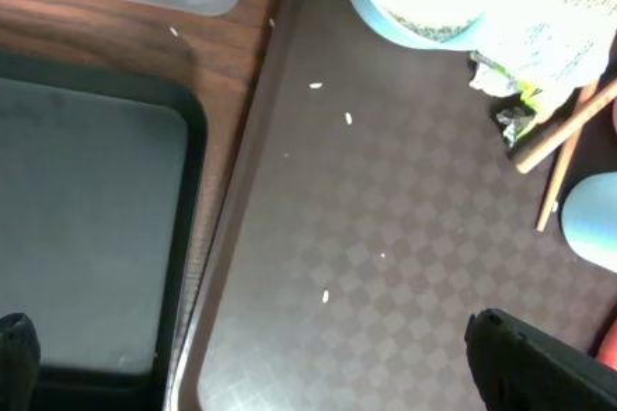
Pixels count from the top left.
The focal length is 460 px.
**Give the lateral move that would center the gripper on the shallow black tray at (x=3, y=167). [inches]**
left by 5.4

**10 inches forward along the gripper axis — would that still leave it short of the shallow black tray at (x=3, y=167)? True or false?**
false

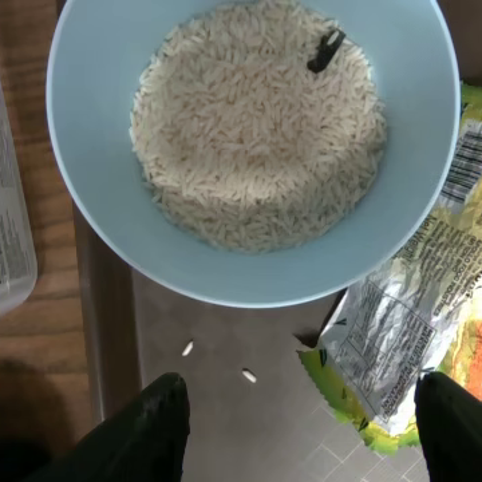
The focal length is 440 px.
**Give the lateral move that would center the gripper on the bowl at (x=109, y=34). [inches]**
left by 2.4

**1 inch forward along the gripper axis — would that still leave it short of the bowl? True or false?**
true

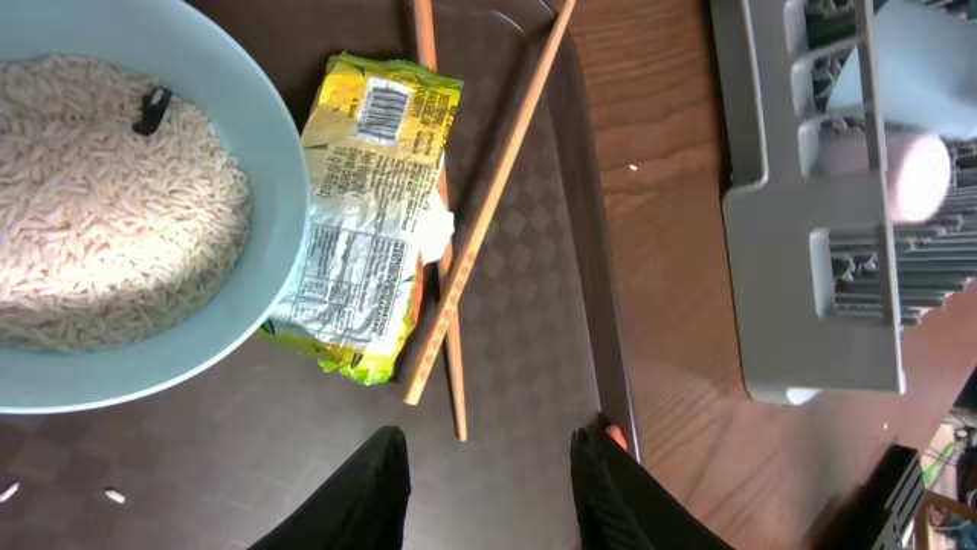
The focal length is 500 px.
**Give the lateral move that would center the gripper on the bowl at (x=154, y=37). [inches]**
left by 4.2

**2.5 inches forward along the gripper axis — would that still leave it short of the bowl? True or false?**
true

